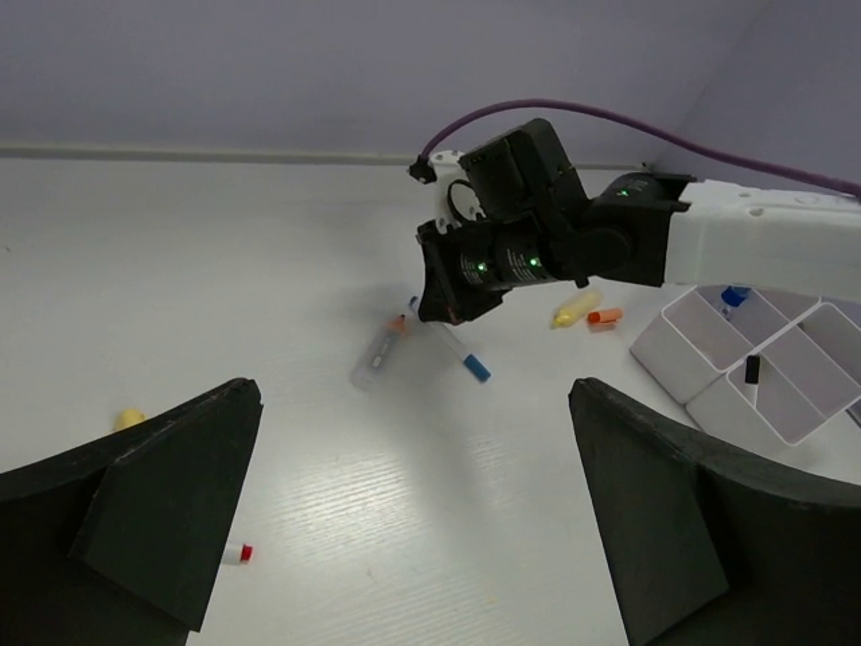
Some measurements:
required lateral move for the blue-and-white pen located at x=471, y=362:
right
